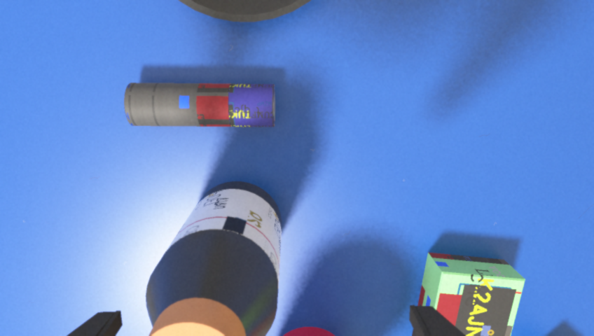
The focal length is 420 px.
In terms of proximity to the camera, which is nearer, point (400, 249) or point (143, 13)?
point (143, 13)

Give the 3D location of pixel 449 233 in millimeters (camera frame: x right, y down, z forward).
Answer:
(85, 37, 238)

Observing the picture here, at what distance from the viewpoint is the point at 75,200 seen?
0.230 m

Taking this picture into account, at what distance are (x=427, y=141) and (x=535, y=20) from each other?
7.9 cm

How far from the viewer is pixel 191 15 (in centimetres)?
20.9

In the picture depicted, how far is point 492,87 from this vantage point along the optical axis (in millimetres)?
219

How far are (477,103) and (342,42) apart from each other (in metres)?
0.077

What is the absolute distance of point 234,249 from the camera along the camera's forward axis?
0.497ft

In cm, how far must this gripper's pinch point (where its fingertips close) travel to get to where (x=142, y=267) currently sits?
12.5

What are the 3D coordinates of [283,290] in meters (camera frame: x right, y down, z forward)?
(-0.008, 0.071, 0.245)

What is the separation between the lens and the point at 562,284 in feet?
0.810

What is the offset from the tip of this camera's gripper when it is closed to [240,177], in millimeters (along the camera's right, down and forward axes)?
(-20, -44, 87)

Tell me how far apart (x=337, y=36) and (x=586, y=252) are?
187 mm

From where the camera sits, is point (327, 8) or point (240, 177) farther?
point (240, 177)

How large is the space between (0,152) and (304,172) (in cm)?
16.1

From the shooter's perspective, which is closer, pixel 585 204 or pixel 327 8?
pixel 327 8

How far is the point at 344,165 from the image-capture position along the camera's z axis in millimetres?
228

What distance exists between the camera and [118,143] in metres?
0.223

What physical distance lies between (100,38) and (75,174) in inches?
2.88

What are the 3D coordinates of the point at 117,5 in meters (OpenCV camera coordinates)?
(-0.087, -0.079, 0.207)

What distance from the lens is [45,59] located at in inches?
8.37

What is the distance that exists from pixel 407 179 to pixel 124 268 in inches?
6.53

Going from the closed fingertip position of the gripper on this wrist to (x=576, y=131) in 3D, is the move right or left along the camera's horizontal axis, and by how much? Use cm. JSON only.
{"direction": "right", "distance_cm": 15.8}

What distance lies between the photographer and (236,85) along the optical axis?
0.668 ft
